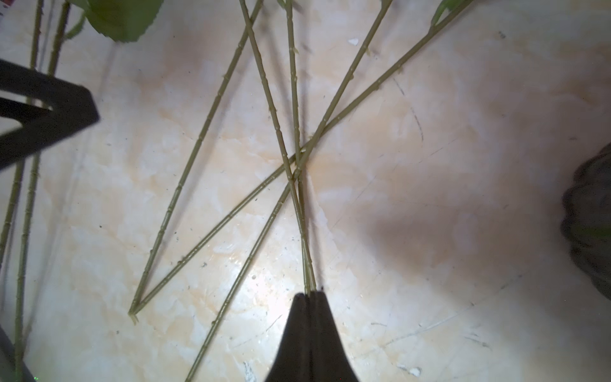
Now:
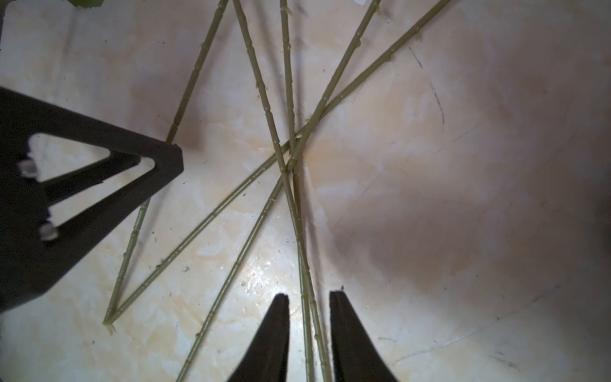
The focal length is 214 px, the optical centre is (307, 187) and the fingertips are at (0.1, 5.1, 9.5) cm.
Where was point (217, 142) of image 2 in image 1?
[233, 155]
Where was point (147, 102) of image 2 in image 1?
[174, 121]
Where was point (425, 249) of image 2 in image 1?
[409, 245]
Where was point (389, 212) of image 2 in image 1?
[379, 213]
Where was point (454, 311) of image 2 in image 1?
[435, 298]
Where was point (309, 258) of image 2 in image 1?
[312, 253]
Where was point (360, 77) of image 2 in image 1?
[353, 102]
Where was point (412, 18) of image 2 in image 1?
[396, 56]
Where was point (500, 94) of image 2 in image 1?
[467, 116]
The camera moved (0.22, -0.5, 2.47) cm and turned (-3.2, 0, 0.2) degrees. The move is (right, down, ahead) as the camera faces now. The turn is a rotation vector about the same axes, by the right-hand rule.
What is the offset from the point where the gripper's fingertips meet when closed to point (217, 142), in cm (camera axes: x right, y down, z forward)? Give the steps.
Same point in image 1: (233, 155)
Lens distortion: small
Without the rotation = (233, 155) rotated by (3.2, 0, -0.2) degrees = (232, 143)
Disparity in x = 232 − 217 = 15 px
Pixels from centre = 232 − 307 = -75 px
Depth = (focal length × move right − pixels from centre × move ahead) / disparity = (214 × 0.22 − (-75) × 2.47) / 15 = (47.08 − (-185.25)) / 15 = 232.33 / 15 = 15.5 cm
Right of the camera ≈ -6.5 cm
Down from the camera ≈ -3.1 cm
Offset = (right, down, depth) − fingertips = (-6.5, -3.1, 15.5) − (0.1, 5.1, 9.5) = (-6.6, -8.2, 6.0) cm
Between the fingers? no
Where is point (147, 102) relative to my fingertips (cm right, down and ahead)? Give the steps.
Same point in image 1: (174, 121)
Lens distortion: small
Without the rotation = (174, 121) rotated by (3.2, 0, -0.2) degrees = (171, 108)
Disparity in x = 171 − 147 = 24 px
Pixels from centre = 171 − 307 = -136 px
Depth = (focal length × move right − pixels from centre × move ahead) / disparity = (214 × 0.22 − (-136) × 2.47) / 24 = (47.08 − (-335.92)) / 24 = 383 / 24 = 16.0 cm
Right of the camera ≈ -12.0 cm
Down from the camera ≈ -6.0 cm
Offset = (right, down, depth) − fingertips = (-12.0, -6.0, 16.0) − (0.1, 5.1, 9.5) = (-12.1, -11.1, 6.5) cm
Between the fingers? no
